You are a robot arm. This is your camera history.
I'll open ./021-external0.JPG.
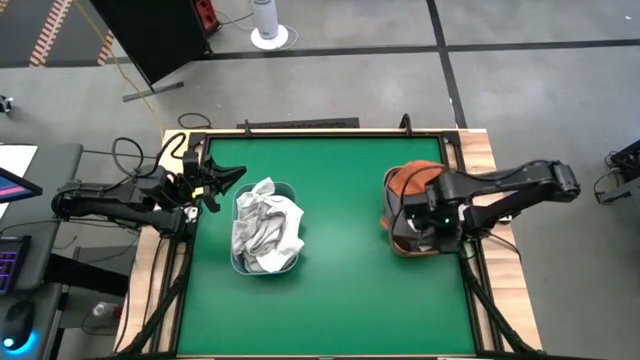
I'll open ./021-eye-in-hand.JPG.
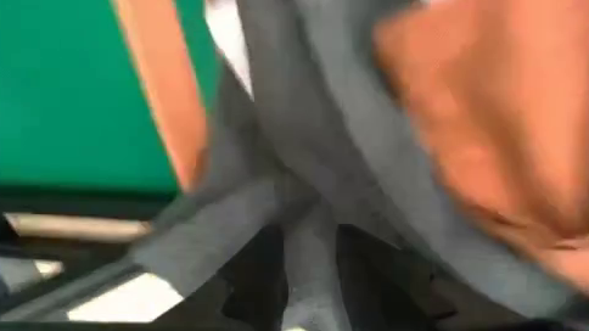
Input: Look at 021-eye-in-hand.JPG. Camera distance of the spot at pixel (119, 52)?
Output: Depth: 24.7 centimeters.
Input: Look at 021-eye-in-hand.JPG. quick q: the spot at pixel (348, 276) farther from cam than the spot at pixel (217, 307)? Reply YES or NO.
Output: YES
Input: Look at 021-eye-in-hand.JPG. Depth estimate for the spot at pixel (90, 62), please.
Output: The camera is 25.5 centimeters from the spot at pixel (90, 62).
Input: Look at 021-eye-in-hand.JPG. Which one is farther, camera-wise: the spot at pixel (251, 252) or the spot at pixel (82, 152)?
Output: Looks like the spot at pixel (82, 152).
